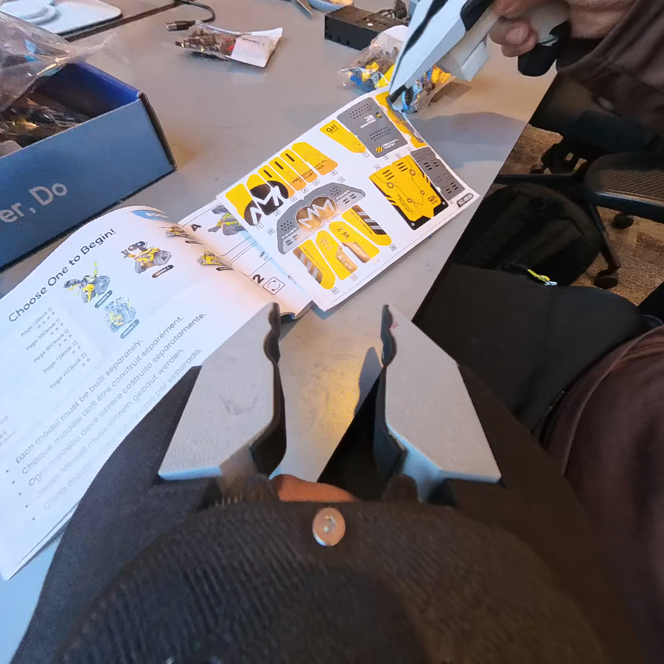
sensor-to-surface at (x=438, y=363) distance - 93 mm.
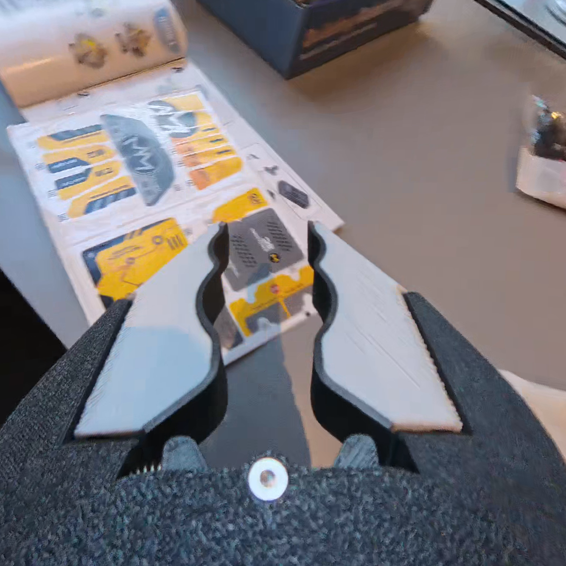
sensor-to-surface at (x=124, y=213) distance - 198 mm.
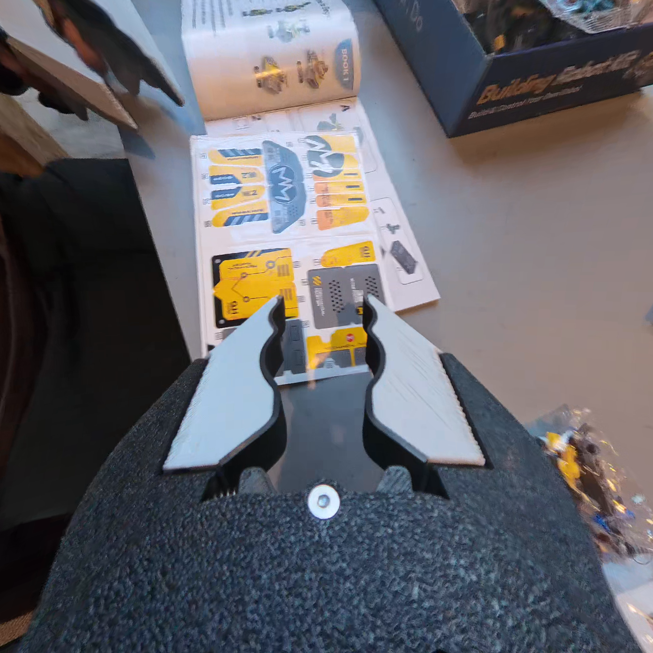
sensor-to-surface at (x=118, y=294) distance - 279 mm.
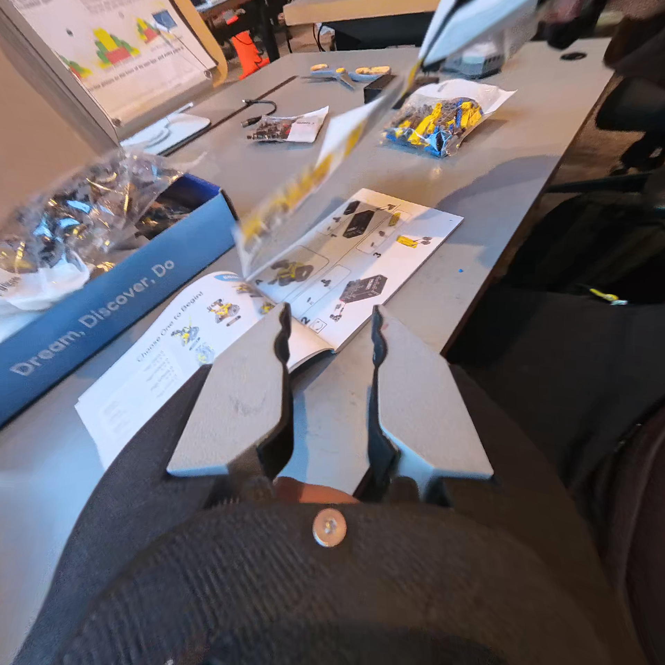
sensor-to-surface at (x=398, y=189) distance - 324 mm.
